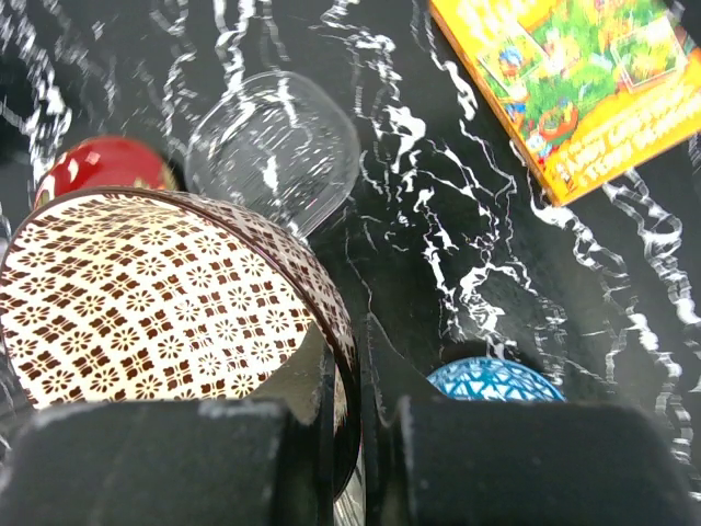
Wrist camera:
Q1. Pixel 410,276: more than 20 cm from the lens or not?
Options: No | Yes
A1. Yes

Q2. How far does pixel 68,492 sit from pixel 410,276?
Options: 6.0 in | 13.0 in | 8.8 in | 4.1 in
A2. 13.0 in

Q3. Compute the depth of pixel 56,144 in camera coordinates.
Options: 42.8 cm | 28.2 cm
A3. 42.8 cm

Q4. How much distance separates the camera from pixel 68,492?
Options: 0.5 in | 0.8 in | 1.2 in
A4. 1.2 in

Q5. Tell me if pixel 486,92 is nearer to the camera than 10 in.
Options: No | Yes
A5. No

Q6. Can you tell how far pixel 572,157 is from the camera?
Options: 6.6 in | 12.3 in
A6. 12.3 in

